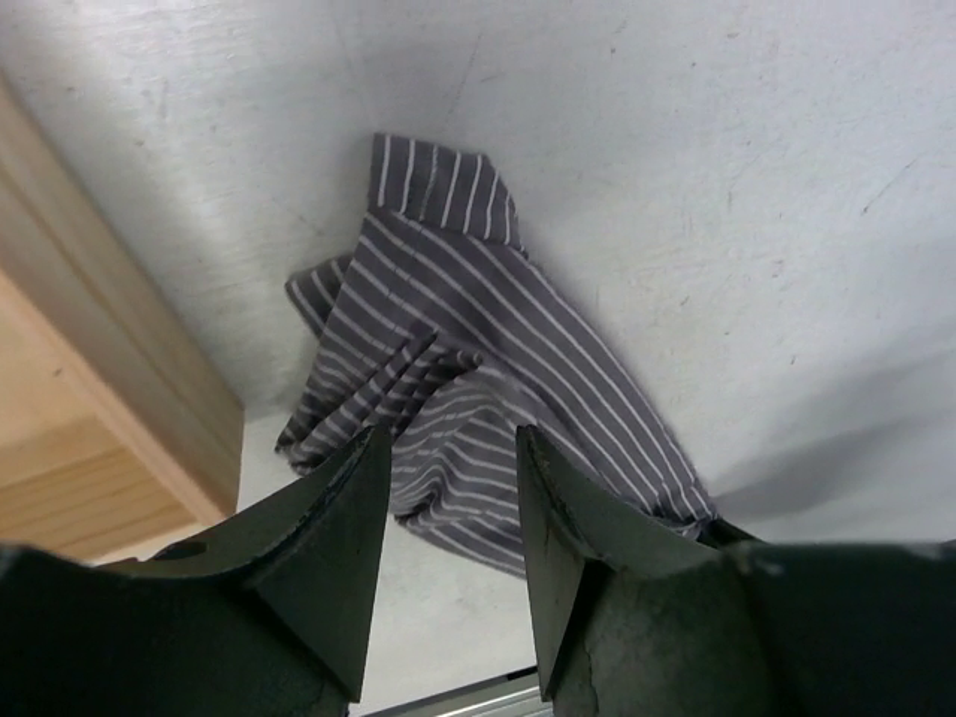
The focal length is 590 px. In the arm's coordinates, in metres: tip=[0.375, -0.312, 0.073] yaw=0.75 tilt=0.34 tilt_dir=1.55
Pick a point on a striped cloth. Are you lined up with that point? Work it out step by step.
Striped cloth: at (453, 347)
Where the gripper would land: (426, 335)
Error right in the picture ≈ 0.008 m
Error up in the picture ≈ -0.006 m
Picture right, in the arm's axes = (cos(yaw), sin(yaw)) = (cos(0.75), sin(0.75)) = (0.732, 0.682)
Picture up, in the arm's axes = (-sin(yaw), cos(yaw)) = (-0.682, 0.732)
Move = error right * picture right + error up * picture up = 0.008 * (0.732, 0.682) + (-0.006) * (-0.682, 0.732) = (0.010, 0.001) m
Target = tip + move = (0.375, -0.312) + (0.010, 0.001) = (0.385, -0.311) m
Distance to move = sqrt(0.010^2 + 0.001^2) = 0.010 m
Lined up (within 0.02 m)? 0.010 < 0.02, so yes
